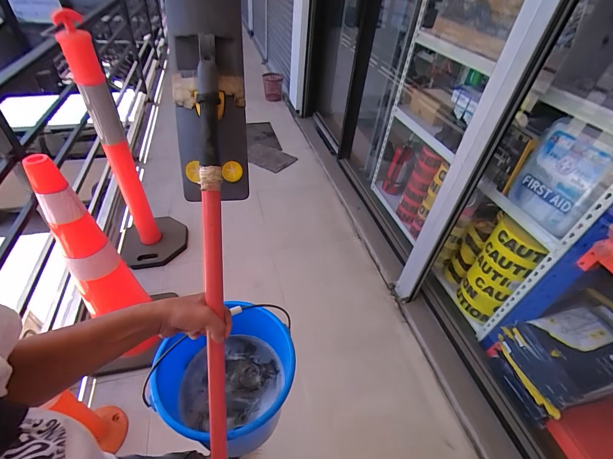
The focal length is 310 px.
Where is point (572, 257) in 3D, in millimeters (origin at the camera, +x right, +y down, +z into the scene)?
(831, 92, 1013)

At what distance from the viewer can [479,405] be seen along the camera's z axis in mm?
1227

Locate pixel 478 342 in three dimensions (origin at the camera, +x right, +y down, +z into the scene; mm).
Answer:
(747, 495, 1384)

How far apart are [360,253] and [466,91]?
95.4cm

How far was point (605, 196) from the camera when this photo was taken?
90.7 centimetres

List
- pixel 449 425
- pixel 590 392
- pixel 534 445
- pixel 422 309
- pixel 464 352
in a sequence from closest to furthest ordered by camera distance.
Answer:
pixel 590 392, pixel 534 445, pixel 449 425, pixel 464 352, pixel 422 309

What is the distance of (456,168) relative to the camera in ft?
3.811

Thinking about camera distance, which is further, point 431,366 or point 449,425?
point 431,366

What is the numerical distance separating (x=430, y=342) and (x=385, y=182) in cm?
103.5

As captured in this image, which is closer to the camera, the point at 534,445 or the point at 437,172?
the point at 534,445

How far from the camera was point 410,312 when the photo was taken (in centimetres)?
155.2

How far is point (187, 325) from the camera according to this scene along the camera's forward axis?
16.05 inches

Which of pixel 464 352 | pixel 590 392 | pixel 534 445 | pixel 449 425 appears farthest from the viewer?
pixel 464 352

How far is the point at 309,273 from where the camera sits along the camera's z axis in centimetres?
182.0

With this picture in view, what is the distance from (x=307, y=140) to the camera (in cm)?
274.2

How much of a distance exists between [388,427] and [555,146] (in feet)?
3.717

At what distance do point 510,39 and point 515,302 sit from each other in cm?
88.6

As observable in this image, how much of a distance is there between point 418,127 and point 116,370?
5.942 ft

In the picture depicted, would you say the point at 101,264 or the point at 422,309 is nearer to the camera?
the point at 101,264

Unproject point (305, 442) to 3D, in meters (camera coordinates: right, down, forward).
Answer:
(-0.007, 0.764, 1.105)

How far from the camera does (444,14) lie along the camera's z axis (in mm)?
1450

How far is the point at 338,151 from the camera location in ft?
8.403

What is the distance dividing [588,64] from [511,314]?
2.900 ft
